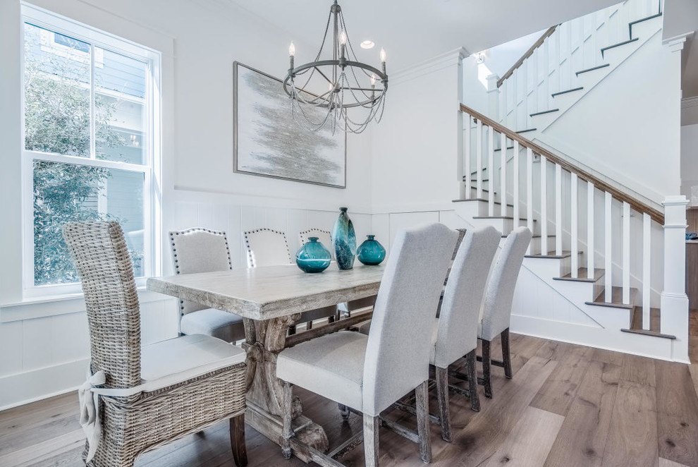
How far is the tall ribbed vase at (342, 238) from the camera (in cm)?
198.5
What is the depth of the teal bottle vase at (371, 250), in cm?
221.9
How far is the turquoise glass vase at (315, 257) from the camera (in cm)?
185.1
